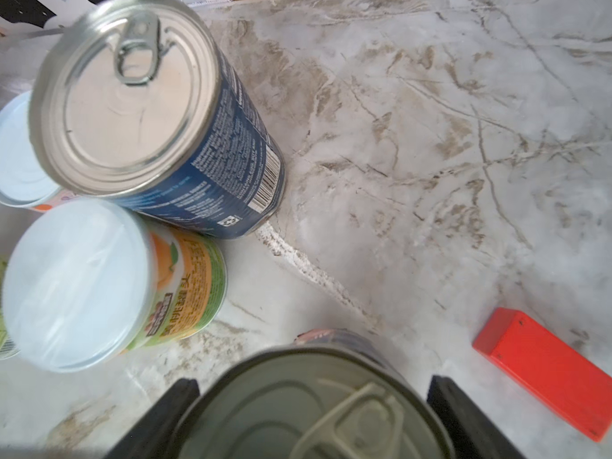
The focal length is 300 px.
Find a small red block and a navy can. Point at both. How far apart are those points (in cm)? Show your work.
Small red block: pixel (551, 370), depth ≈ 15.1 cm
Navy can: pixel (150, 134), depth ≈ 12.1 cm
Offset across the image ≈ 21.2 cm
Depth offset = 15.1 − 12.1 = 3.0 cm
Total distance = √(offset across the image² + depth offset²) = √(21.2² + 3.0²) = 21.4 cm
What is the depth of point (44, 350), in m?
0.138
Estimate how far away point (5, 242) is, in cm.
25.5
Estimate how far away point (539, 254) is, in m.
0.188
